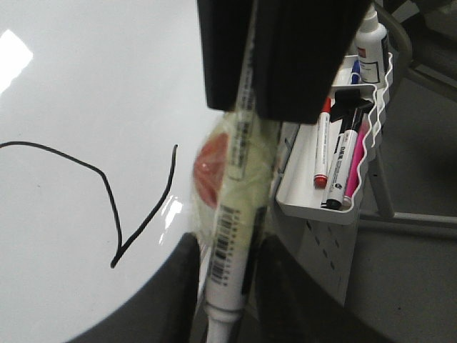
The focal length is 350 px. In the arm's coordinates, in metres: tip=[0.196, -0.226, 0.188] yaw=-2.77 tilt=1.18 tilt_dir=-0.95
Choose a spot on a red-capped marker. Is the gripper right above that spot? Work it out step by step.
Red-capped marker: at (321, 166)
Going straight down, the gripper lands at: (227, 257)
Error right in the image ≈ -0.001 m
Error up in the image ≈ 0.226 m
Image right, in the arm's axes = (cos(yaw), sin(yaw)) = (cos(-2.77), sin(-2.77)) = (-0.932, -0.363)
Image up, in the arm's axes = (-sin(yaw), cos(yaw)) = (0.363, -0.932)
Move = error right × image right + error up × image up = -0.001 × (-0.932, -0.363) + 0.226 × (0.363, -0.932) = (0.083, -0.210) m
Goal = tip + move = (0.196, -0.226) + (0.083, -0.210) = (0.279, -0.436) m
Length of the move = √(0.083² + (-0.210)²) = 0.226 m
Lined up (within 0.02 m)? 0.226 ≥ 0.02, so no
